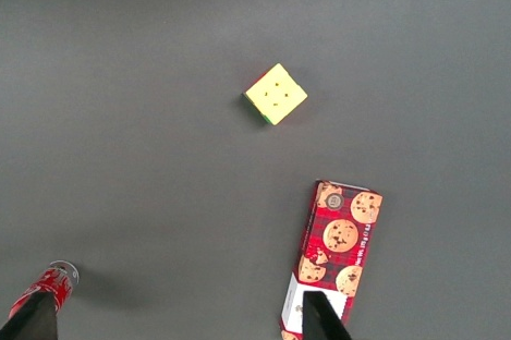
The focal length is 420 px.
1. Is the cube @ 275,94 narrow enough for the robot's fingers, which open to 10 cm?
Yep.
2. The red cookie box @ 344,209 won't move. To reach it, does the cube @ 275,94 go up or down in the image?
down
